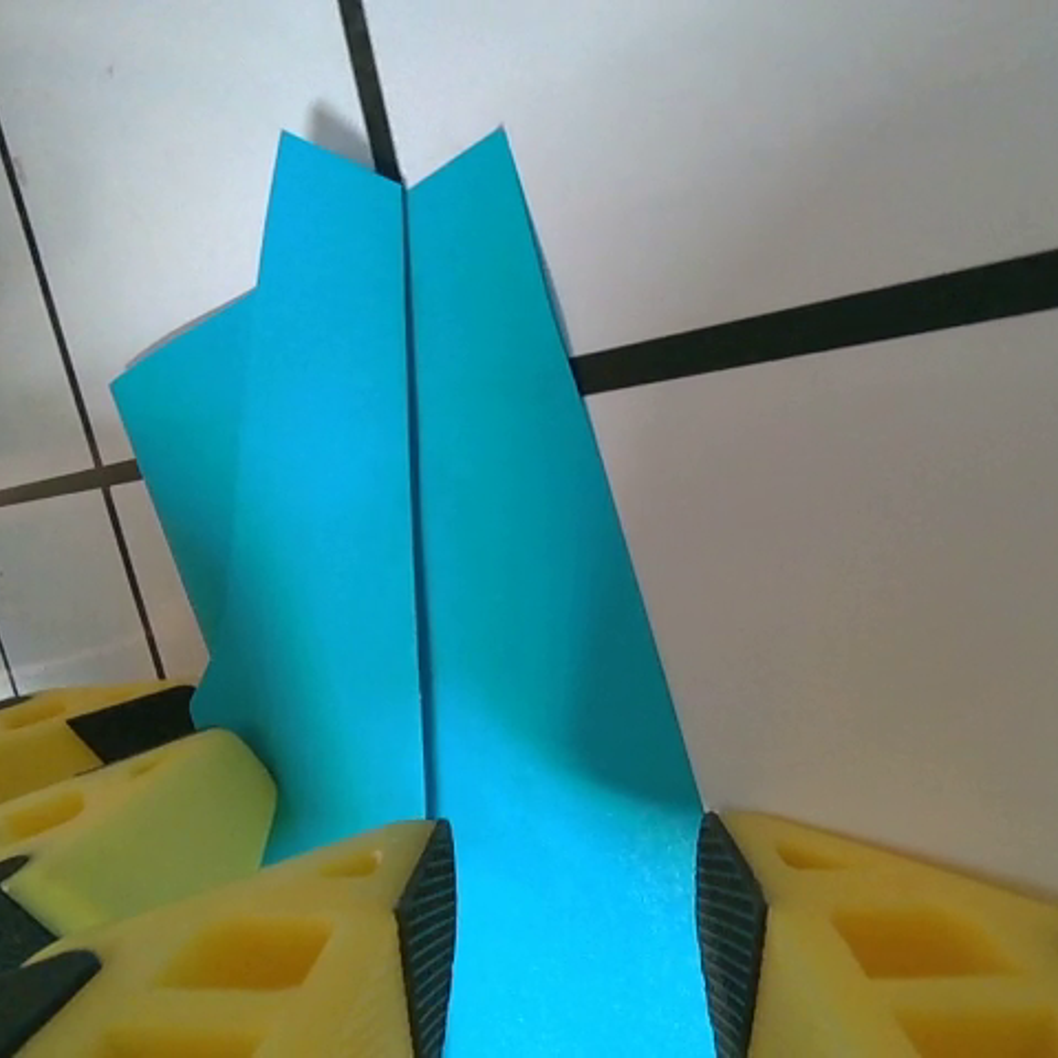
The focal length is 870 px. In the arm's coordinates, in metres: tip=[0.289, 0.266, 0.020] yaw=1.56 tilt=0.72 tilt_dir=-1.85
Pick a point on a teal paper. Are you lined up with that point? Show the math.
Teal paper: pixel (567, 792)
Where the gripper would land if it went straight down: (625, 823)
Gap right in the picture: about -0.009 m
Gap up in the picture: about 0.001 m
Picture right, in the arm's axes = (cos(yaw), sin(yaw)) = (cos(1.56), sin(1.56)) = (0.011, 1.000)
Picture up, in the arm's axes = (-sin(yaw), cos(yaw)) = (-1.000, 0.011)
Move = gap right * picture right + gap up * picture up = -0.009 * (0.011, 1.000) + 0.001 * (-1.000, 0.011) = (-0.001, -0.009) m
New position = tip + move = (0.289, 0.266) + (-0.001, -0.009) = (0.288, 0.257) m
Distance to move = sqrt((-0.001)^2 + (-0.009)^2) = 0.009 m
Lined up (within 0.02 m)? 0.009 < 0.02, so yes
